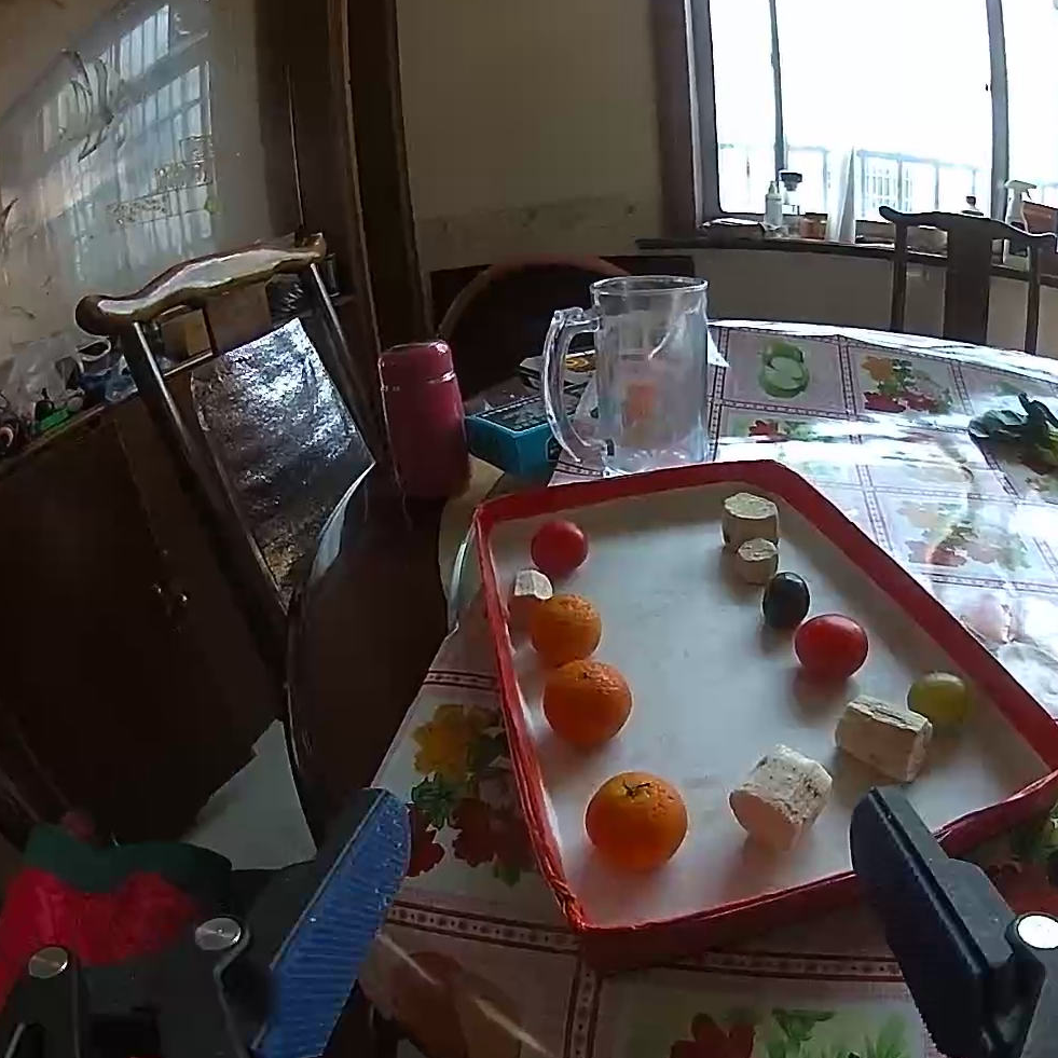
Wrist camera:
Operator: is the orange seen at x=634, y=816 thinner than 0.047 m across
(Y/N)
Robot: Y.
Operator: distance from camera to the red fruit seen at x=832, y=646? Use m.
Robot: Depth: 0.288 m.
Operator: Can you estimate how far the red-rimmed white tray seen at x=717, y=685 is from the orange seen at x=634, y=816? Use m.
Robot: Straight line: 0.103 m.
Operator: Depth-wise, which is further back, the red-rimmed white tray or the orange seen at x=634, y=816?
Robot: The more distant is the red-rimmed white tray.
